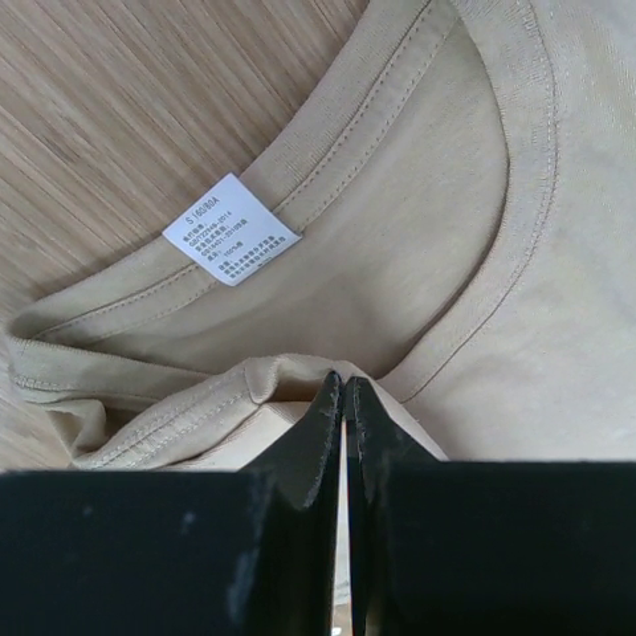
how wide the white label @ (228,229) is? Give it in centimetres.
3.1
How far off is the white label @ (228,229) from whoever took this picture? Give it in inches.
6.3
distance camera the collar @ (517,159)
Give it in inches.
6.7
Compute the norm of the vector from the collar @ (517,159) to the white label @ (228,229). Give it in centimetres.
9.7
